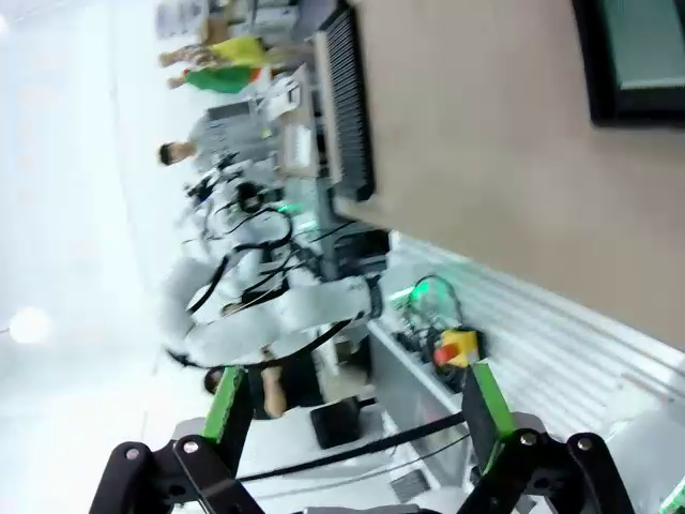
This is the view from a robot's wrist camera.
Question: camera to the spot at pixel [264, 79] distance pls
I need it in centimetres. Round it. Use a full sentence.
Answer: From the lens, the spot at pixel [264, 79] is about 395 cm away.

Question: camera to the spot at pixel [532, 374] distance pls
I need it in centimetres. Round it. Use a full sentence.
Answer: From the lens, the spot at pixel [532, 374] is about 66 cm away.

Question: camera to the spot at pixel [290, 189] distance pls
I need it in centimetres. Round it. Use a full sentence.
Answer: From the lens, the spot at pixel [290, 189] is about 258 cm away.

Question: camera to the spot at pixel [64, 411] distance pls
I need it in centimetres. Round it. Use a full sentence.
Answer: From the lens, the spot at pixel [64, 411] is about 346 cm away.

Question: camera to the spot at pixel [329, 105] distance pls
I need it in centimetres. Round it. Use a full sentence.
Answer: From the lens, the spot at pixel [329, 105] is about 102 cm away.

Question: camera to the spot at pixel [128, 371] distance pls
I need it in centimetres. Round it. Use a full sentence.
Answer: From the lens, the spot at pixel [128, 371] is about 440 cm away.

